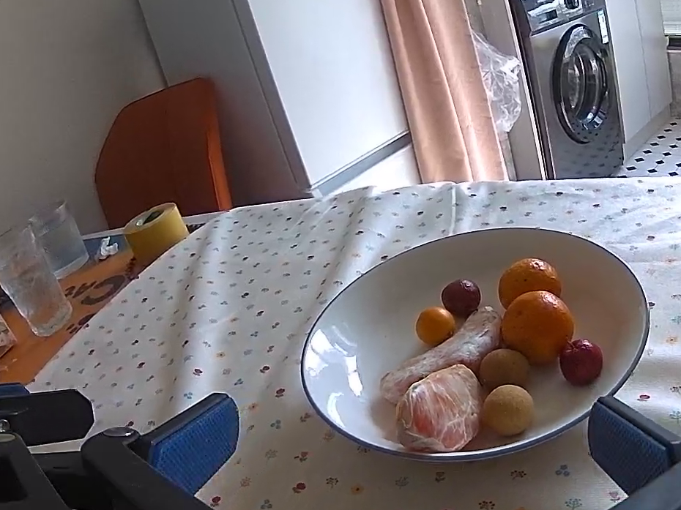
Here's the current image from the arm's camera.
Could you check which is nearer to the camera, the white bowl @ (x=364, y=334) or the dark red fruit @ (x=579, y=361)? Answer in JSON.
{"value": "dark red fruit"}
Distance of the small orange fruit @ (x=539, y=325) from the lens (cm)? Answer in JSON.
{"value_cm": 30.3}
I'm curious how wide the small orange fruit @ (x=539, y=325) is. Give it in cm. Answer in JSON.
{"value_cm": 4.0}
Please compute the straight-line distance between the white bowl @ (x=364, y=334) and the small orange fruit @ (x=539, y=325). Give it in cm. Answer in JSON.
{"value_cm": 12.5}
